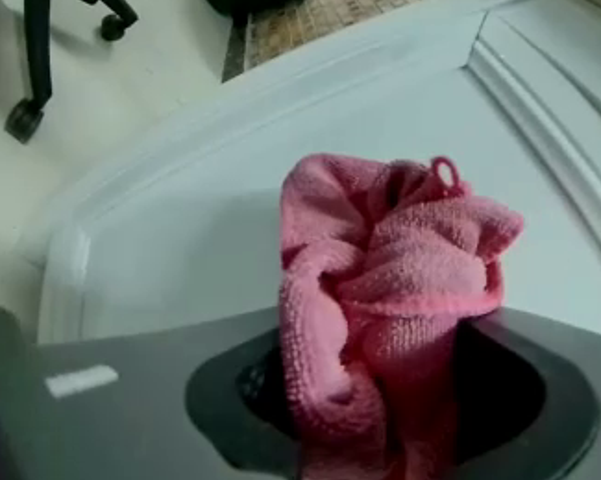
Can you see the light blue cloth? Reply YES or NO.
NO
At which pixel can you see the cloth, and how far away, in centimeters?
column 387, row 274, 8 cm
